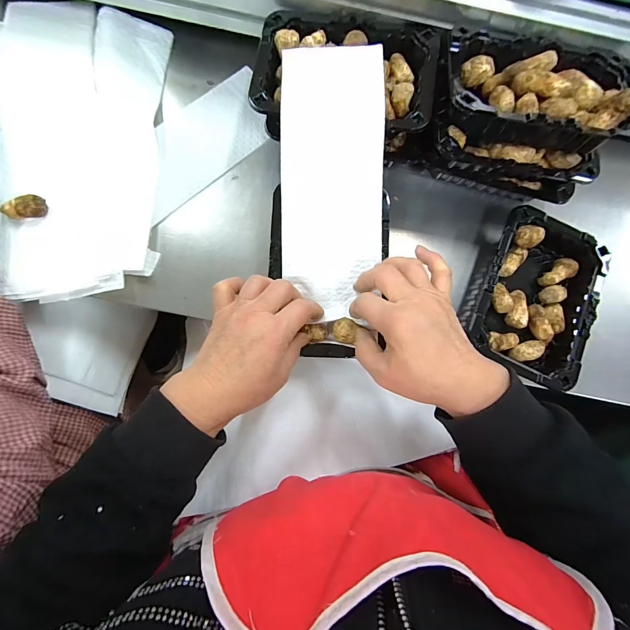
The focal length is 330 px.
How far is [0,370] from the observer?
0.976ft

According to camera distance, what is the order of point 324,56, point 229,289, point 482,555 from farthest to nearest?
point 324,56 > point 229,289 > point 482,555

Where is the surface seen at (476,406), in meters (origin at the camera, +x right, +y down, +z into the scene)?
(0.123, 0.070, 0.249)

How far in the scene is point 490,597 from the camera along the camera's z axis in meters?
0.152

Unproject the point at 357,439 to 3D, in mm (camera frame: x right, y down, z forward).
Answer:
(46, 135, 358)

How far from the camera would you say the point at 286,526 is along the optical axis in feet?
0.649

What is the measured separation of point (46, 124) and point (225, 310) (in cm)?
33.7

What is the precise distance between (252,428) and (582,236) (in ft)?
1.422

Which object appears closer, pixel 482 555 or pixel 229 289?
pixel 482 555

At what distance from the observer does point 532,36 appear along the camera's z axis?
0.336 meters

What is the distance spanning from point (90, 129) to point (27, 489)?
0.385 m

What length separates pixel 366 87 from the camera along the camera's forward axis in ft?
1.087

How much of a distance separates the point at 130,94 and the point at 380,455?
51.9 centimetres

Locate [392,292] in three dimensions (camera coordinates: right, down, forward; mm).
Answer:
(66, -20, 281)

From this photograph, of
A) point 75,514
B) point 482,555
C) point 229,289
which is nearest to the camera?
point 482,555

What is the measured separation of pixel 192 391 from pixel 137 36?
459mm

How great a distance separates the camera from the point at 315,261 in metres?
0.338

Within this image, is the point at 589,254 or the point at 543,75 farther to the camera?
the point at 589,254

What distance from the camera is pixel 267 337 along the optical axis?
0.872ft

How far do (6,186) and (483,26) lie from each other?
1.802 ft

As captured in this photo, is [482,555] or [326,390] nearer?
[482,555]

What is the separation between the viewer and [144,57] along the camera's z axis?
0.415 metres

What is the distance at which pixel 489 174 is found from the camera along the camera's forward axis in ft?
1.249
